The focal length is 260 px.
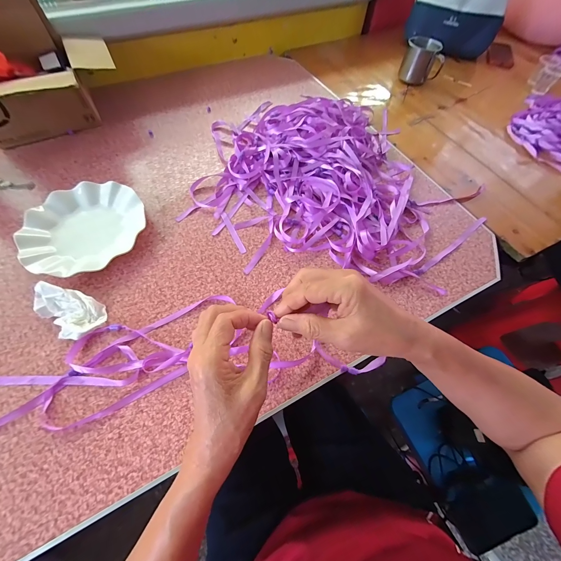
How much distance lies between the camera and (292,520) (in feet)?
1.255

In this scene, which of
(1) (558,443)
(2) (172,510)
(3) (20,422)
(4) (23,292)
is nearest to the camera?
(2) (172,510)

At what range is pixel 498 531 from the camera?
49.3 cm

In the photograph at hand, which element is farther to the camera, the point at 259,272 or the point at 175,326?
the point at 259,272

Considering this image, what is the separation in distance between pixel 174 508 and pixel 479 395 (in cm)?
30.5

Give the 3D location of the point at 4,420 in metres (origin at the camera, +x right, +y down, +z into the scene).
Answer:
(-0.324, 0.164, 0.307)

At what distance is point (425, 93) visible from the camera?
0.704 meters

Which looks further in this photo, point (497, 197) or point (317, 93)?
point (317, 93)

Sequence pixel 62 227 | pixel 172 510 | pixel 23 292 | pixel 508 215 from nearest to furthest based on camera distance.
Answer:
pixel 172 510, pixel 23 292, pixel 62 227, pixel 508 215

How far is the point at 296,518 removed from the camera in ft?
1.261

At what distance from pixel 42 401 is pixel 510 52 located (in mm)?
1406

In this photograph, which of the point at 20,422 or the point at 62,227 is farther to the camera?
the point at 62,227

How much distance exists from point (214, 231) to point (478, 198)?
1.688ft

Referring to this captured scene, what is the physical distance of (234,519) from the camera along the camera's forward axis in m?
0.392

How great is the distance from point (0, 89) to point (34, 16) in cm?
20.7

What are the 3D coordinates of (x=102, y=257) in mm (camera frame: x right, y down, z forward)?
(-272, -34, 399)

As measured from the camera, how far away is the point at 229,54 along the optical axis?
720 millimetres

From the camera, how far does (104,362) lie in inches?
13.40

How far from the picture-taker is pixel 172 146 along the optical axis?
1.803 feet

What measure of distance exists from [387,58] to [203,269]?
894mm

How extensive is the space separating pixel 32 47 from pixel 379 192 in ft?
2.422

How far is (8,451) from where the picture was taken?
11.59 inches

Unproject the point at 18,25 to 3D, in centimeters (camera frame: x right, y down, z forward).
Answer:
(-49.2, -47.9, 49.1)
